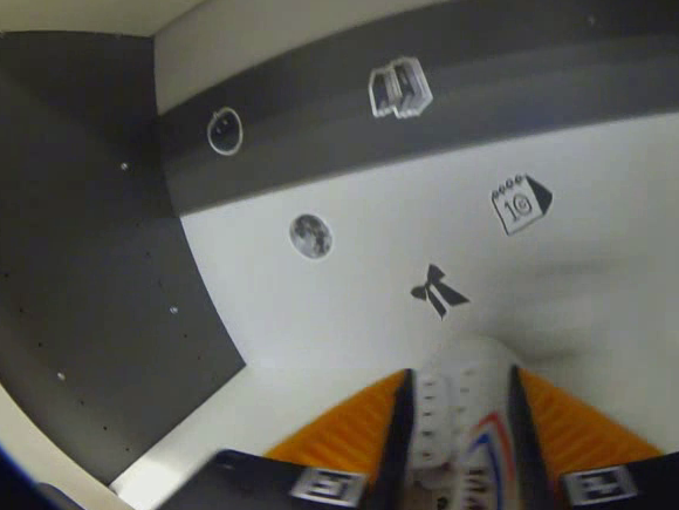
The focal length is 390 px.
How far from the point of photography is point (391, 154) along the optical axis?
24.8cm

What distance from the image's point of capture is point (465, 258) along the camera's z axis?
0.821ft

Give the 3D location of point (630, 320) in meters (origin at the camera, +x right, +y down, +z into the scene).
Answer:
(0.209, 0.064, 0.210)

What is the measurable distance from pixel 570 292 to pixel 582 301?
0.013 metres

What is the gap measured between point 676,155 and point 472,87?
0.495 feet

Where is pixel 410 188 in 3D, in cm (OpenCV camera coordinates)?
(4.8, -5.3, 25.0)

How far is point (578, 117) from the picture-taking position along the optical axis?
18.2 centimetres

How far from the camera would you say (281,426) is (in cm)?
28.6

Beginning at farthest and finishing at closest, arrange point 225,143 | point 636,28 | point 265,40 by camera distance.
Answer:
1. point 225,143
2. point 265,40
3. point 636,28

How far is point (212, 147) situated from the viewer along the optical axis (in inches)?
12.51

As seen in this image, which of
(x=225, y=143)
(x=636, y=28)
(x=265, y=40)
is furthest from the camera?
(x=225, y=143)

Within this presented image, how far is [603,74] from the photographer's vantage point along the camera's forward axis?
16.3cm

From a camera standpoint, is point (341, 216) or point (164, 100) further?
point (164, 100)

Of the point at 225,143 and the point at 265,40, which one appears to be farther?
the point at 225,143

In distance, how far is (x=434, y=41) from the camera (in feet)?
0.677

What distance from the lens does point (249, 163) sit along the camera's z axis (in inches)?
11.97

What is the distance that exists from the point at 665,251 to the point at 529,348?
135 millimetres

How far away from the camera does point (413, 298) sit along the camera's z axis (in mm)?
279

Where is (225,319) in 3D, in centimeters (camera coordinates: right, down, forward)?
(-12.8, 8.0, 39.2)

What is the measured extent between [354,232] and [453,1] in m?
0.206

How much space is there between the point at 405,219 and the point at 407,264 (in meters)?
0.038

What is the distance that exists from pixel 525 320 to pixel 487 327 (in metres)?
0.030

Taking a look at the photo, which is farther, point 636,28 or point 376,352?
point 376,352
